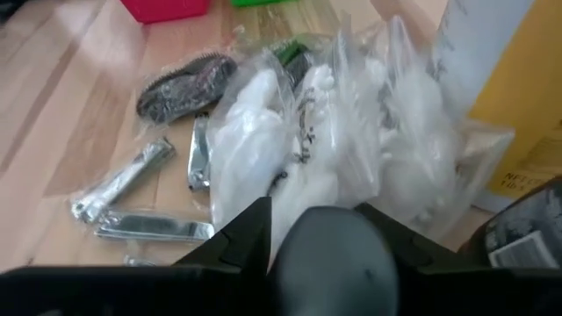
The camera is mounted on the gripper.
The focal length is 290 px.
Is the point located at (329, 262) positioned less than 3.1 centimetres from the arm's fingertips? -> no
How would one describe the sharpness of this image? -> The image is somewhat soft and blurry, particularly around the gripper in the foreground.
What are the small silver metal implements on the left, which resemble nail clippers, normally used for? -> Trimming nails
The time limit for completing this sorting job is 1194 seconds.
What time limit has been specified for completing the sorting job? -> 1194 seconds
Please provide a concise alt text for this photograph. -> A dark gripper is positioned over several plastic-wrapped items on a wooden surface.
